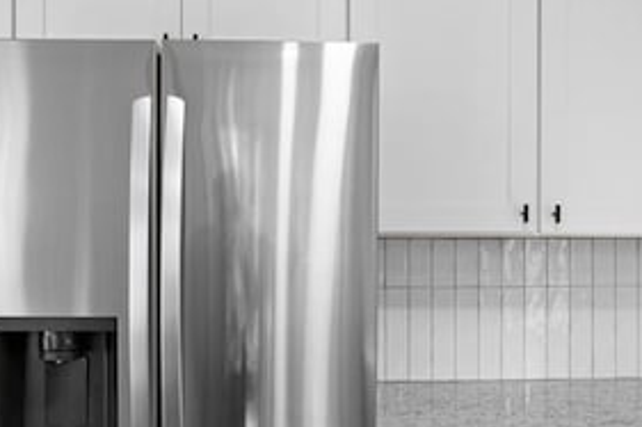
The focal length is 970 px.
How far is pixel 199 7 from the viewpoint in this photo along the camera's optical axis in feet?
8.12

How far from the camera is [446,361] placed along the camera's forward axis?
2.87 meters

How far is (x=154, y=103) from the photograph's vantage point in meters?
1.89

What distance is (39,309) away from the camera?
1.86 m

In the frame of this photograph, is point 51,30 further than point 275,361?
Yes

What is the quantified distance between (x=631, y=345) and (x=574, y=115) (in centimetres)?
79

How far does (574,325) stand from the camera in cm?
291

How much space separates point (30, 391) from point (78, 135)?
0.53m

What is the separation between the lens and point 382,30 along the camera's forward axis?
2.51 meters

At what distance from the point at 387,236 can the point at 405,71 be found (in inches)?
16.8

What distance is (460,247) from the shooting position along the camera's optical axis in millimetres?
2880

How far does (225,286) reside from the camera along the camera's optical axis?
190cm

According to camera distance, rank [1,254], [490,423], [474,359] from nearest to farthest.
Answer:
1. [1,254]
2. [490,423]
3. [474,359]

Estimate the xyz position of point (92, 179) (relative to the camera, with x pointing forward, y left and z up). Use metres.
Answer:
(1.88, 0.45, 0.07)

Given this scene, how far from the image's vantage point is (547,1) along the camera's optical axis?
8.39ft

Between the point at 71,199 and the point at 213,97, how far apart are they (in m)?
0.34

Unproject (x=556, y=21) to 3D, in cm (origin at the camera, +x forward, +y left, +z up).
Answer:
(256, -60, 49)

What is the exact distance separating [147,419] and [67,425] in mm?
189

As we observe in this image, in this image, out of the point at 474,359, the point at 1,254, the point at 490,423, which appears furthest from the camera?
the point at 474,359

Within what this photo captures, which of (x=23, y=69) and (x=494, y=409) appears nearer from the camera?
(x=23, y=69)

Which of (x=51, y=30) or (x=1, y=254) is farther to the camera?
(x=51, y=30)

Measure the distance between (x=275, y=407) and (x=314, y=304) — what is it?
0.22 metres

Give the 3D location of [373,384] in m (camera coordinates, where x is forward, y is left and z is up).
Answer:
(1.94, -0.10, -0.34)
